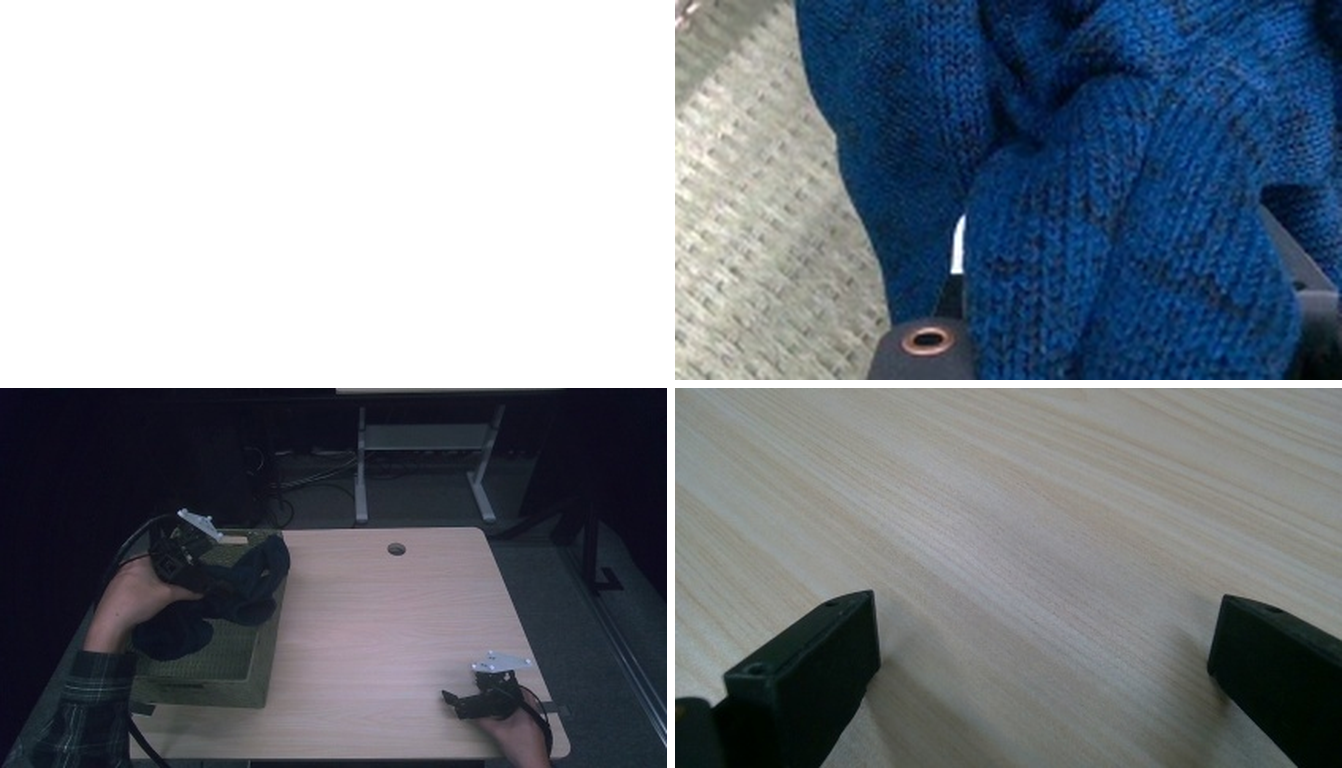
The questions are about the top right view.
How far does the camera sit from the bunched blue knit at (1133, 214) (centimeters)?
7.8 centimeters.
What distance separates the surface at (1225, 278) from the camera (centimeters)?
7.1 centimeters.
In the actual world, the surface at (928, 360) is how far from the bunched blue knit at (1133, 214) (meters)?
0.030 meters.
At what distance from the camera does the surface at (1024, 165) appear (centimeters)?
8.9 centimeters.
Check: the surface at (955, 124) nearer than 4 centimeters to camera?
No.
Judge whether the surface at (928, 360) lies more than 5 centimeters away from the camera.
Yes.
